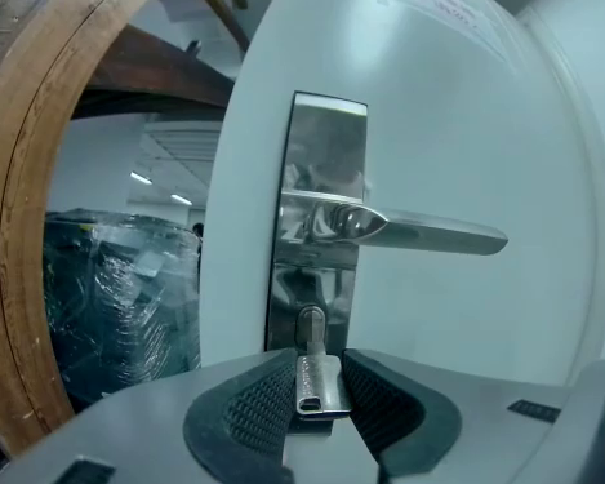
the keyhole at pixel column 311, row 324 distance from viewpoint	14 centimeters
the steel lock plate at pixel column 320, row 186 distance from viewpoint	15 centimeters
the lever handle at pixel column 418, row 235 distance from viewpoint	11 centimeters
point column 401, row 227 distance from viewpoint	10 centimeters
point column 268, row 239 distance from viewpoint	15 centimeters
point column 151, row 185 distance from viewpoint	397 centimeters
